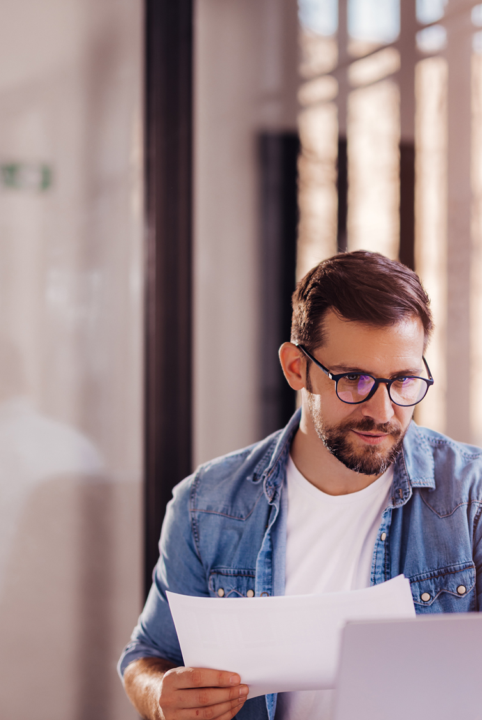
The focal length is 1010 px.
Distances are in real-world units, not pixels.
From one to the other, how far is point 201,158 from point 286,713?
66.5 inches

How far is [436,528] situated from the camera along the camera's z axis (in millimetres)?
1658

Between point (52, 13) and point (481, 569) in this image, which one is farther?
point (52, 13)

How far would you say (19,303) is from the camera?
269 centimetres

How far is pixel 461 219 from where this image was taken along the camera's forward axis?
3.05 metres

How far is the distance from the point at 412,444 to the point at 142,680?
1.97 feet

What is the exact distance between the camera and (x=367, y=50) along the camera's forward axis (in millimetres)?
2974

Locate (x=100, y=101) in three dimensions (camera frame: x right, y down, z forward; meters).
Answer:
(-0.39, -0.71, 2.77)

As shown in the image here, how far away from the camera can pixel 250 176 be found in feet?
9.46

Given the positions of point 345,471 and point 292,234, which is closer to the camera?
point 345,471

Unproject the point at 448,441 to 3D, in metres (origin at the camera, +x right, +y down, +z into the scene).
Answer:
(0.37, 0.15, 1.78)

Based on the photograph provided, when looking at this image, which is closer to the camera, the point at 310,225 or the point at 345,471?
the point at 345,471

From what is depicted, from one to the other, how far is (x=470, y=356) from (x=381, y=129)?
0.74 meters

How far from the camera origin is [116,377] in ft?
9.12

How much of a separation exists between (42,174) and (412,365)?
145 cm

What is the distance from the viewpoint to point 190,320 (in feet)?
9.29

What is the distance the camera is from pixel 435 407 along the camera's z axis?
304 centimetres

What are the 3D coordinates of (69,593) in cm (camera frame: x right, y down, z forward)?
(-46, 63, 272)

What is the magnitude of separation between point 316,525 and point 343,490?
0.08m

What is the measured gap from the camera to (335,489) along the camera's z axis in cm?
176

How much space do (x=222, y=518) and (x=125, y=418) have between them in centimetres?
107
